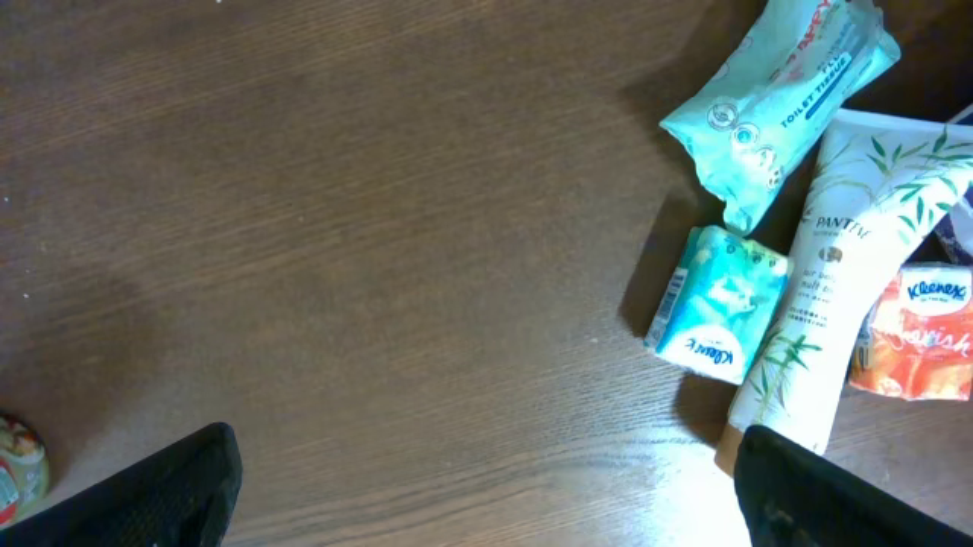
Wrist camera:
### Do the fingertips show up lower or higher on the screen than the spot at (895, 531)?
Higher

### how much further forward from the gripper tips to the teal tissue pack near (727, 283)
Approximately 163mm

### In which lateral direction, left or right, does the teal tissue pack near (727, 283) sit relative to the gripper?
Right

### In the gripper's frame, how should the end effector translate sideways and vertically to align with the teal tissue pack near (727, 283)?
129mm to the right / 42mm down

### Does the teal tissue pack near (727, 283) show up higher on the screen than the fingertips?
Yes

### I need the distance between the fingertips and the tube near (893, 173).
Approximately 268mm

